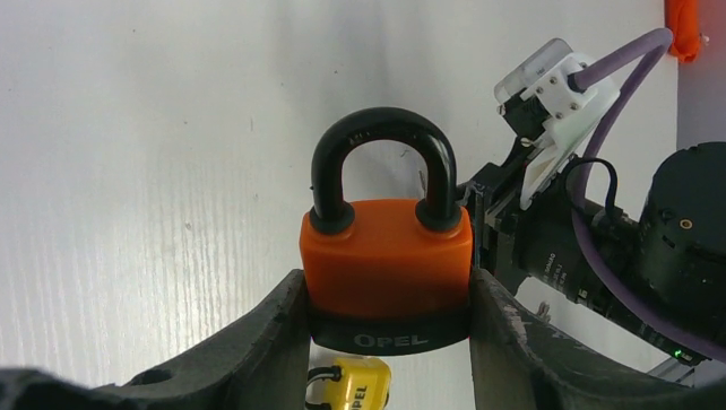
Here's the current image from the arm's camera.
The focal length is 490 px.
From the look of it, the surface at [94, 101] is 0.256 metres from the camera.
The surface at [284, 203] appears at a camera distance of 0.318 metres.
Measured from the camera, the surface at [680, 179] is 0.189 metres away.
The z-distance from the camera to the surface at [586, 202] is 0.270 metres.
The camera is separated from the surface at [127, 193] by 0.266 metres.
